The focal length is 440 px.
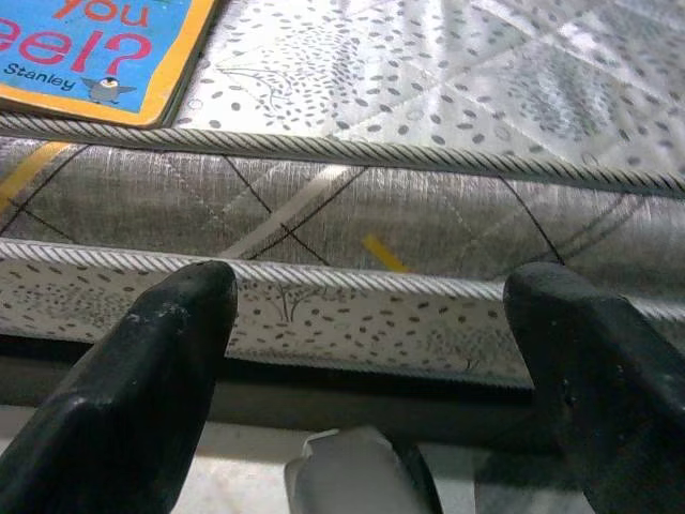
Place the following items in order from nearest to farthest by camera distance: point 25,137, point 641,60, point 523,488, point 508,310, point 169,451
point 169,451 → point 508,310 → point 25,137 → point 641,60 → point 523,488

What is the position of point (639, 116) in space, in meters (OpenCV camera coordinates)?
(0.171, -0.084, 0.250)

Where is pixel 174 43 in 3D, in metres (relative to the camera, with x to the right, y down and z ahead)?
(-0.099, -0.126, 0.249)

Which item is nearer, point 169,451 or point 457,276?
point 169,451

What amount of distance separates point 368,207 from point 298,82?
0.09 m

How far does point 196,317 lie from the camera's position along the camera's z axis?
0.243 feet

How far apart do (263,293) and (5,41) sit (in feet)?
0.61

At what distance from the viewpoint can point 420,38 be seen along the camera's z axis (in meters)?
0.29

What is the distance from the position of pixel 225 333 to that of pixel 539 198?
0.580 feet

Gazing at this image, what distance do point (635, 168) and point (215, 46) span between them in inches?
9.85

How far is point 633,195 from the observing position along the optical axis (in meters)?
0.21

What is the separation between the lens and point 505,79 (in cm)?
26.2

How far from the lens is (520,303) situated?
9.2cm

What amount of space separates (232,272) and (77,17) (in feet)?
0.76

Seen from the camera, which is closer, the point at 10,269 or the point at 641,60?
the point at 10,269

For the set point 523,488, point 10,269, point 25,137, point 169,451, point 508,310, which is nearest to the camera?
point 169,451

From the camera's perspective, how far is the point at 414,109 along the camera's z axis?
0.789 feet

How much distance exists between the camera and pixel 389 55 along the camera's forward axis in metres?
0.27

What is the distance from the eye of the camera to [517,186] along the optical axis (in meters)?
0.21

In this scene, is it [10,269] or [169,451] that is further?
[10,269]

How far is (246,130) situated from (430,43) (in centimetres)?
14.4

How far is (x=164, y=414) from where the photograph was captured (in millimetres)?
64

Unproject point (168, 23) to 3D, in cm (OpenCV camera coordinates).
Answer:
(-10.6, -14.2, 25.7)
